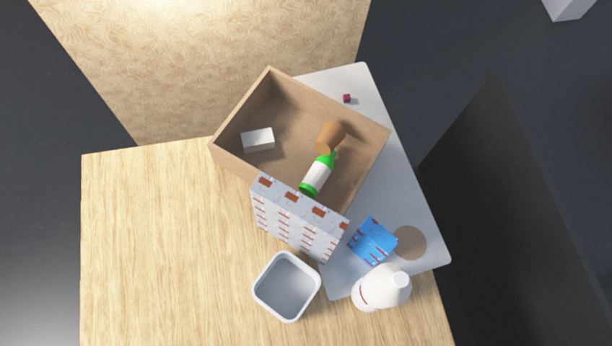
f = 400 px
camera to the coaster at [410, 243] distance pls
42.9 inches.
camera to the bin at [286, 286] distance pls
40.6 inches.
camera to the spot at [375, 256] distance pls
37.8 inches.
